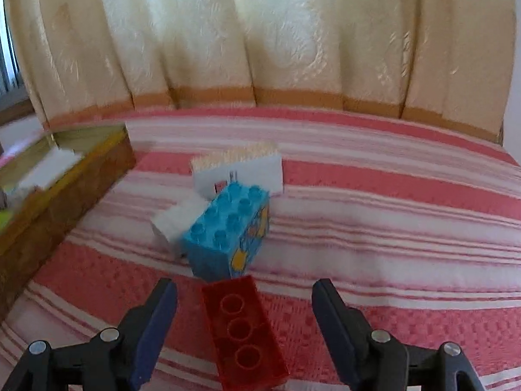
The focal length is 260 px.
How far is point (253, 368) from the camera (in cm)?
10.6
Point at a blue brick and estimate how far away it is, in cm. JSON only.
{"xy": [222, 243], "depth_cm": 14.8}
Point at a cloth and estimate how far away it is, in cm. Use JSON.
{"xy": [429, 229], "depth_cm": 18.9}
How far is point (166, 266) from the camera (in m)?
0.184
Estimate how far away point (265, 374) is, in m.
0.103
